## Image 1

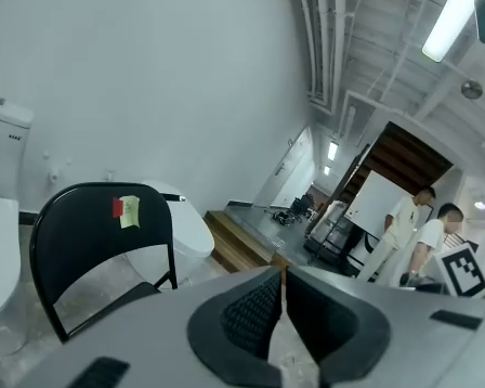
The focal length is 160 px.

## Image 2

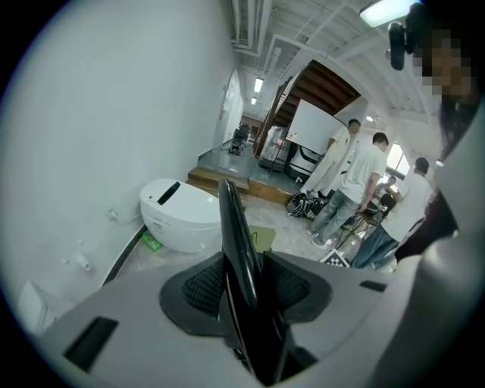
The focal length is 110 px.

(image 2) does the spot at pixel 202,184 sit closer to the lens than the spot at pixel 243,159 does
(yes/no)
Yes
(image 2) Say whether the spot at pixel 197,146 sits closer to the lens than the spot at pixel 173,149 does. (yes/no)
No
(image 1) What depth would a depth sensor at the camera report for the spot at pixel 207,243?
~1.06 m
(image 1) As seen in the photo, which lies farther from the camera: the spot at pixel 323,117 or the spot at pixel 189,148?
The spot at pixel 323,117
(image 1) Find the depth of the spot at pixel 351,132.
~2.89 m
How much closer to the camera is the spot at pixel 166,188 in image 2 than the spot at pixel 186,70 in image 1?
0.21 m
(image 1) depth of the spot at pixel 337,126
~2.94 m
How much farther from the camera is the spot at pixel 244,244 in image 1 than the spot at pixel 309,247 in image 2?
0.53 m
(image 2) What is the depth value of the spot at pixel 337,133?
~1.82 m
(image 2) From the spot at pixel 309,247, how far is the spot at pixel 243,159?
~2.59 m
